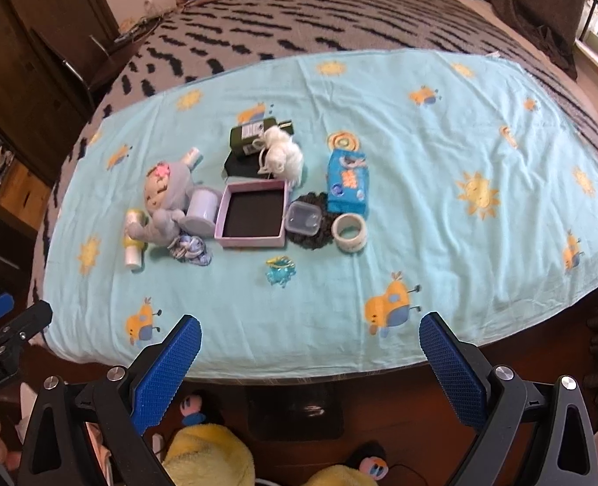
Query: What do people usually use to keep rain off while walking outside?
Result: An umbrella
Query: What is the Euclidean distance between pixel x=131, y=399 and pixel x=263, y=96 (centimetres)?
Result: 47.5cm.
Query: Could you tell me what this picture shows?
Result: Two gripper jaws with blue pads face a light blue cloth printed with birds and suns, where a doll, an open box and other small items are grouped together.
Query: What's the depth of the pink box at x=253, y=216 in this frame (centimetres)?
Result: 31.4cm.
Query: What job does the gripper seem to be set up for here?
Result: Picking up small items
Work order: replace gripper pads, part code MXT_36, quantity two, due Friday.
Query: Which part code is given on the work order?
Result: MXT_36
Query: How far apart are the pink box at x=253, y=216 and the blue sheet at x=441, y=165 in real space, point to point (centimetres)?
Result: 24.7cm.
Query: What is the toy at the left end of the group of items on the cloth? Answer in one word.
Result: Doll
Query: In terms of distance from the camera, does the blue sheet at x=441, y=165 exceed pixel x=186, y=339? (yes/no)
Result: Yes.
